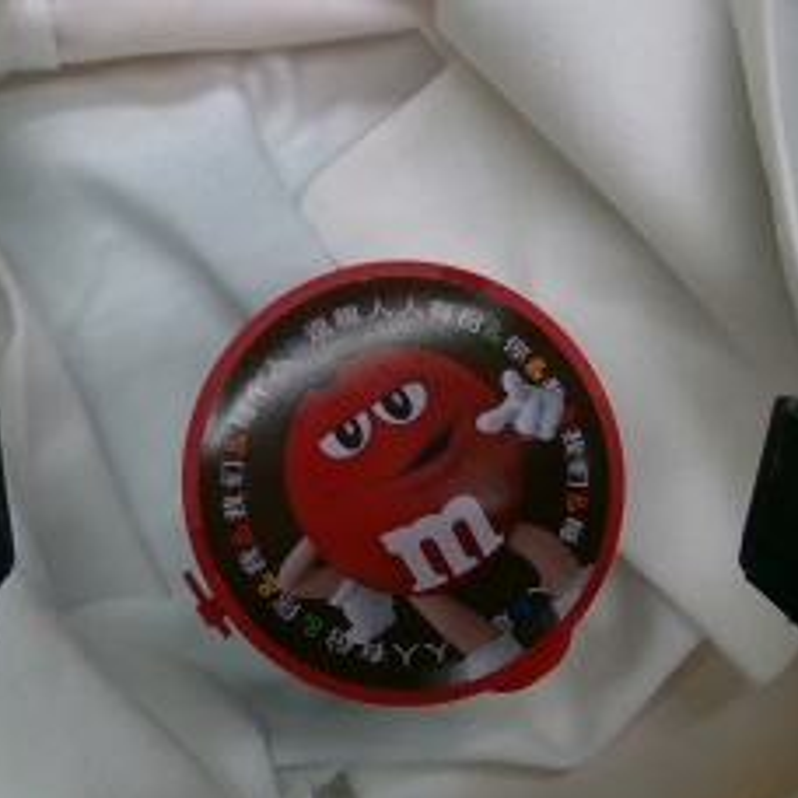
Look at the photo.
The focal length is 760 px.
Question: Determine the physical width of the round red candy tin near <407, 484>. Measure in centimeters.
Answer: 6.2 centimetres

Question: Camera distance of the round red candy tin near <407, 484>? Measure in centimeters.
Answer: 10.7 centimetres

